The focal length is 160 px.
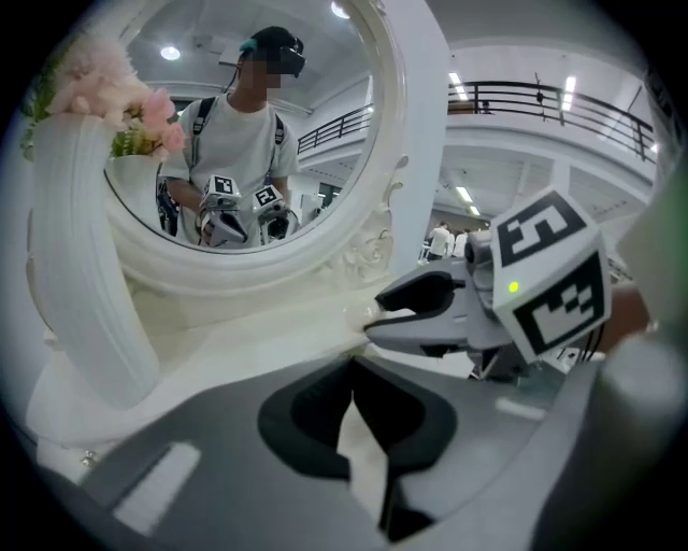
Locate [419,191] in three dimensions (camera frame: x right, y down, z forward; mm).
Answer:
(240, -280, 481)

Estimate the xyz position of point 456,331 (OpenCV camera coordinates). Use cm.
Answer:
(7.3, 3.9, 9.5)

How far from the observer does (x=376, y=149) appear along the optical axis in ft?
0.906

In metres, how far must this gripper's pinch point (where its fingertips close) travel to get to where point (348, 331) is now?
0.142

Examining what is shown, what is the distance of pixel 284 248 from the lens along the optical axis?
0.765 ft

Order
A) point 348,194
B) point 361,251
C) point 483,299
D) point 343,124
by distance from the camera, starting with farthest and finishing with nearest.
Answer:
1. point 343,124
2. point 361,251
3. point 348,194
4. point 483,299

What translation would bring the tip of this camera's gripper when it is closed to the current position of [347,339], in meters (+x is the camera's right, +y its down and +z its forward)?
(-0.008, 0.043, 0.121)

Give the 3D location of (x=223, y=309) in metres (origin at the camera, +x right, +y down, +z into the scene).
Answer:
(-0.174, 0.049, 0.191)

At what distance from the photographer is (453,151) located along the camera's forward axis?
2033 millimetres

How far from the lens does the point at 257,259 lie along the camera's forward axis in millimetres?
204

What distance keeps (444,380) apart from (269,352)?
193 millimetres

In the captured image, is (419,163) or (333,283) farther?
(419,163)

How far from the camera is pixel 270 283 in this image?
0.220m

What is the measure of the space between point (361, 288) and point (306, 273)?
16.5 centimetres

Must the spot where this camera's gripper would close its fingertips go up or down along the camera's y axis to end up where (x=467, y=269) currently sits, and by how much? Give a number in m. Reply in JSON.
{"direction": "up", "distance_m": 0.058}

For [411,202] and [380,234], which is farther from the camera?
[411,202]

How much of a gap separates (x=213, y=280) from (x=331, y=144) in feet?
15.552

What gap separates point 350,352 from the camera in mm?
229

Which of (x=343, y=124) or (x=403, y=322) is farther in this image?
(x=343, y=124)

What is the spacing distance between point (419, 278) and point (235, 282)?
224mm

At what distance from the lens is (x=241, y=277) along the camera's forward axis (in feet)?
0.616

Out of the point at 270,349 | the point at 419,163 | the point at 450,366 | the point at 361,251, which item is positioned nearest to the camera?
the point at 270,349

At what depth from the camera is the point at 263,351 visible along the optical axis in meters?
0.180

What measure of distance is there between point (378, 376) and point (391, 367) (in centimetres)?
1.1

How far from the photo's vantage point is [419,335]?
0.376 ft

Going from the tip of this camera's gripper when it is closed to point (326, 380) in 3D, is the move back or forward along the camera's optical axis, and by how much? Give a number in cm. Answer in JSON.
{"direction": "back", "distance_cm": 3.1}

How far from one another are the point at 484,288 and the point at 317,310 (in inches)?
9.87
